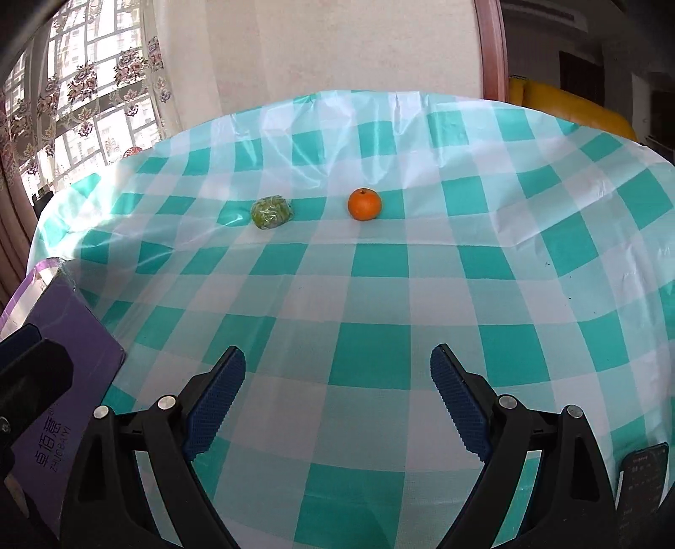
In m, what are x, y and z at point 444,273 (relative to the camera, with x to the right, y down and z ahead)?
(0.101, -0.006, 0.239)

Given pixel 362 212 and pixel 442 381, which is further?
pixel 362 212

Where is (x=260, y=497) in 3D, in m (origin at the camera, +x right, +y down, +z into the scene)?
(-0.048, 0.133, 0.112)

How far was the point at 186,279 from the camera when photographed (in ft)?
0.946

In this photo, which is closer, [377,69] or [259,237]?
[259,237]

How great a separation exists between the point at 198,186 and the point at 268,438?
420mm

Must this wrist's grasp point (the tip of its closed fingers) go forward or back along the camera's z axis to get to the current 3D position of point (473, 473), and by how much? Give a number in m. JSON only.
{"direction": "back", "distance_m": 0.022}

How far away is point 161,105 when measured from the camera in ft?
2.462

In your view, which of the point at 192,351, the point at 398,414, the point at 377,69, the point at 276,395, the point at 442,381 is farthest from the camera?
the point at 377,69

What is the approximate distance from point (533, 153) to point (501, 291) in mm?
235

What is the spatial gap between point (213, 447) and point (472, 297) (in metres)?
0.241

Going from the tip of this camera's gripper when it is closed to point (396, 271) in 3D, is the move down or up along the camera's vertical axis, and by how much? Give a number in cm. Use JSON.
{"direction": "up", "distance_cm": 4.5}

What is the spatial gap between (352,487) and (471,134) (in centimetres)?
42.3

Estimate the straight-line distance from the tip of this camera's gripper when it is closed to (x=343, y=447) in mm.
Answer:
67

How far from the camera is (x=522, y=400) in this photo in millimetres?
134

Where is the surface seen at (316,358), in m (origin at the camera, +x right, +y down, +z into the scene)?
(-0.018, 0.059, 0.189)

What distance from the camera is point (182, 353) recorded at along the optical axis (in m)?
0.202

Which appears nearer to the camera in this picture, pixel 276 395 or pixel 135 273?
pixel 276 395

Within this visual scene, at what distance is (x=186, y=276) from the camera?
29.3cm

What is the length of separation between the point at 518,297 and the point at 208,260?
1.186 ft

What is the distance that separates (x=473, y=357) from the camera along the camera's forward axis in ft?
0.555

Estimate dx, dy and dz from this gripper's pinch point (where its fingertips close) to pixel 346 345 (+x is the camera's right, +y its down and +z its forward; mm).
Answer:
(4, 13, 65)

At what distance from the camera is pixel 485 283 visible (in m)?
0.222

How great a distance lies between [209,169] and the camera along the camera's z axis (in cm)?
40.5

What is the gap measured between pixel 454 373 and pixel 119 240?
17.37 inches

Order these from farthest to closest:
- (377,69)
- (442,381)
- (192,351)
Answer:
(377,69) → (192,351) → (442,381)

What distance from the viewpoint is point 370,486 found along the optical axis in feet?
0.378
